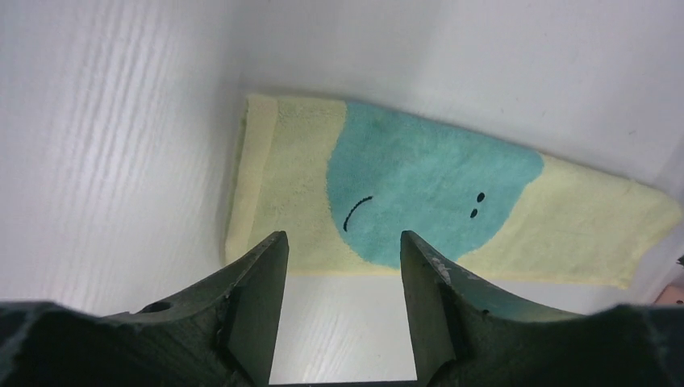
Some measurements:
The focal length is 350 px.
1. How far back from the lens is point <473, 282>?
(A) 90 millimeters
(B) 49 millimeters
A
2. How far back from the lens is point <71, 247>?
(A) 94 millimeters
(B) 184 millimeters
B
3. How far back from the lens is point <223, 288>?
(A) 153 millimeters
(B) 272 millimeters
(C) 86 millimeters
C
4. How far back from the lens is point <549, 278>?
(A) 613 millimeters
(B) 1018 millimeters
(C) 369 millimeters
C
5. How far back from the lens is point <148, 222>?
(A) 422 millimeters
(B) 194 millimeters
B
